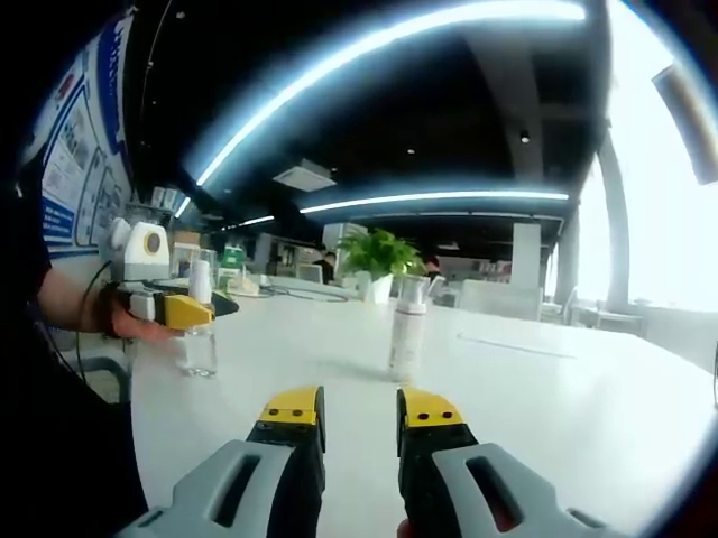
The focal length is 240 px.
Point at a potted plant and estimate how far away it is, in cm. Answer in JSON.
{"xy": [377, 254], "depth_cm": 93.9}
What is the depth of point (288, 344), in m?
0.334
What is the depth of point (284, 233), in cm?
548.2
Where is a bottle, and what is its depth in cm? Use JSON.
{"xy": [410, 316], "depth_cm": 25.0}
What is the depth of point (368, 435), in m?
0.150
